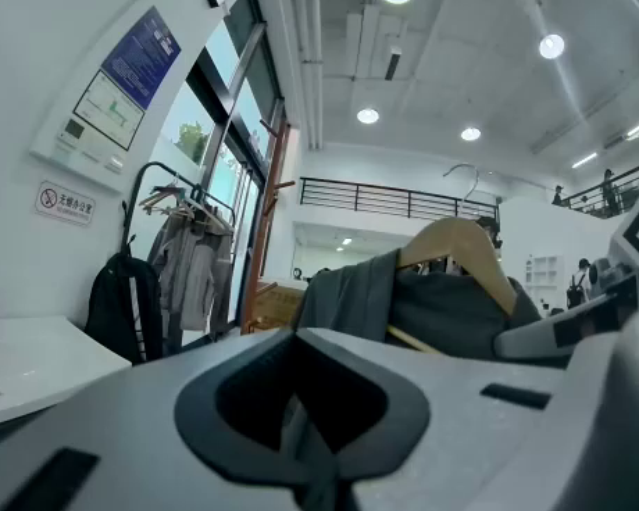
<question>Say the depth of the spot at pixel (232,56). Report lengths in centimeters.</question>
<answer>about 158.1 cm</answer>
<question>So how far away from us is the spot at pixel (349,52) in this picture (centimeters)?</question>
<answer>about 283.2 cm</answer>
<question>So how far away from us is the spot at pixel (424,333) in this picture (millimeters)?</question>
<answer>about 230 mm</answer>
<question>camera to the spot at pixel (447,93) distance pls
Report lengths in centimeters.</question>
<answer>about 347.3 cm</answer>
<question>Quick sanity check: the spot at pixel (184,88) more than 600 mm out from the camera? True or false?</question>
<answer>true</answer>
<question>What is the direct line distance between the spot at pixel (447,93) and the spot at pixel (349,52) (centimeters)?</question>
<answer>about 237.5 cm</answer>
